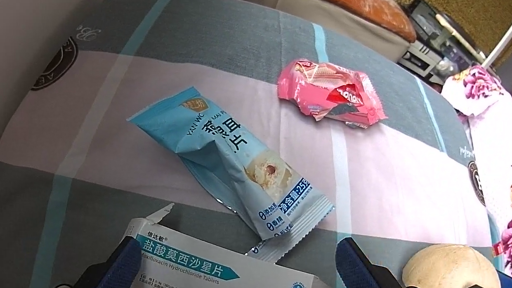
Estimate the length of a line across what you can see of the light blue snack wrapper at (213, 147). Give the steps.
Real size ≈ 12.6 cm
Edges: (166, 98), (300, 239)
Size in the image = √((300 − 166)² + (239 − 98)²) = 195 px
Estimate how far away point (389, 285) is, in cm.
7.0
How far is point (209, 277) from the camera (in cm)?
12.5
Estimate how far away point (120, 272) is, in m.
0.087
